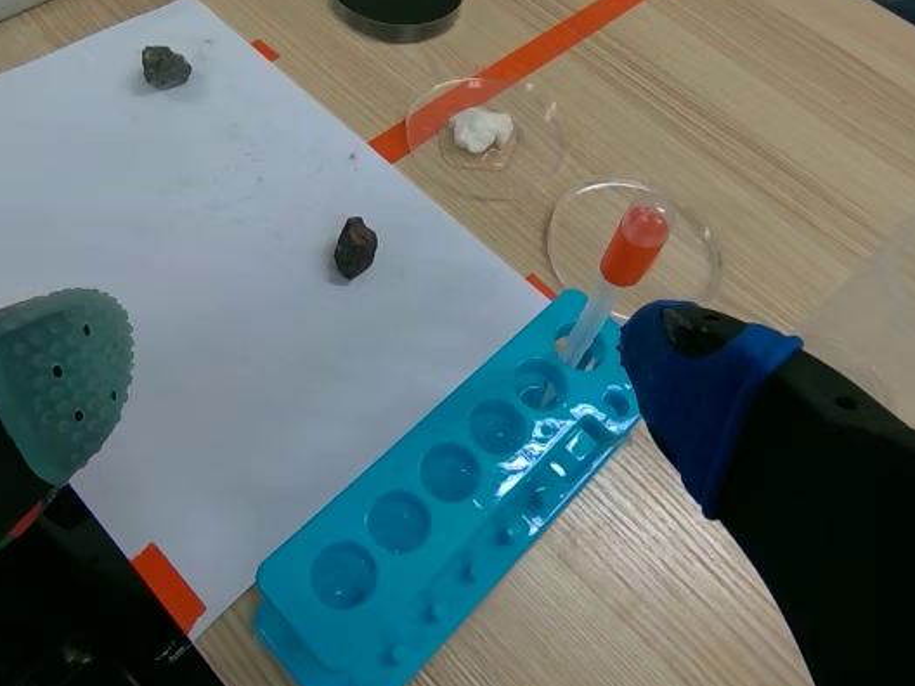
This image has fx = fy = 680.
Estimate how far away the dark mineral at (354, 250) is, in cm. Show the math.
True span: about 2.7 cm
Edge pixels: (346, 277), (364, 223)
Apparent span = sqrt((364 - 346)^2 + (277 - 223)^2) = 57 px
Depth = focal length * true span / apparent span = 680 * 2.7 / 57 = 32.2 cm
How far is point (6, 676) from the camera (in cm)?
22.4
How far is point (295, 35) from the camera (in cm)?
40.6
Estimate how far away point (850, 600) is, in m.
0.07
